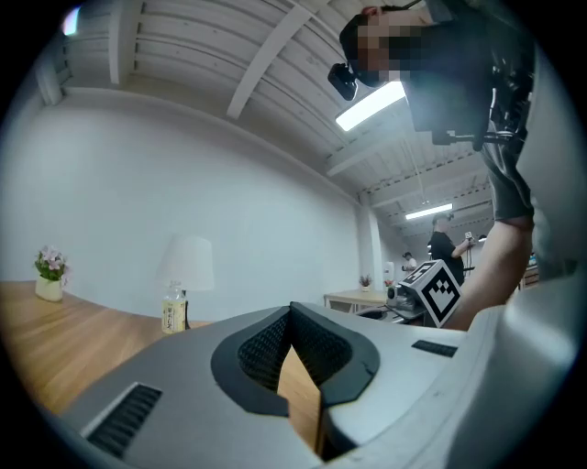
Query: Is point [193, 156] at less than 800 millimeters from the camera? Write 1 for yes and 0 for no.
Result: 0
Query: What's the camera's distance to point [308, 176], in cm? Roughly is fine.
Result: 187 centimeters
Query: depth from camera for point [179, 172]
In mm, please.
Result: 948 millimeters
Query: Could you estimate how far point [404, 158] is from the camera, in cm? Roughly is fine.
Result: 165 centimeters
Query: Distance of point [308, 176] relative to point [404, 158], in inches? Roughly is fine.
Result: 62 inches
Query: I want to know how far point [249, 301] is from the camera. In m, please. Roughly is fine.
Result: 1.10 meters
